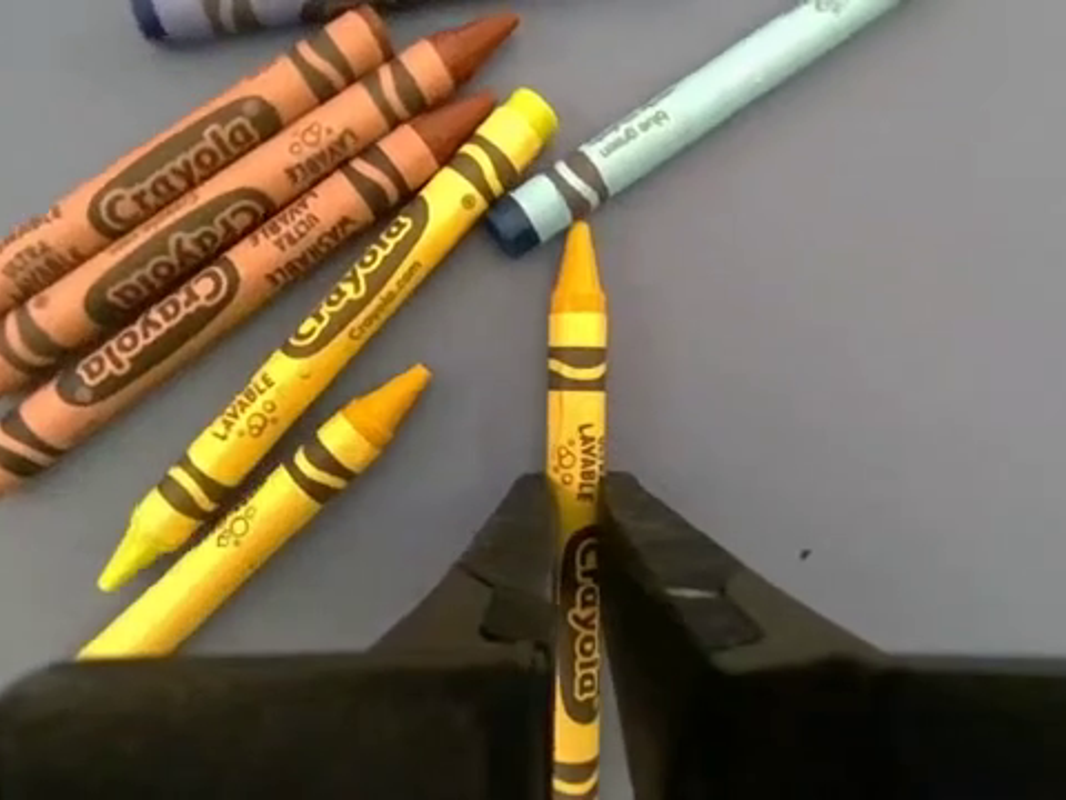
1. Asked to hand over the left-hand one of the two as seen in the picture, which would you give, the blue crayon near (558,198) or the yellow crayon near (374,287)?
the yellow crayon
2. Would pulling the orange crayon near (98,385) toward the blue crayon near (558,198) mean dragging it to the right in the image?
yes
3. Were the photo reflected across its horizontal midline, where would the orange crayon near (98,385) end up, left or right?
left
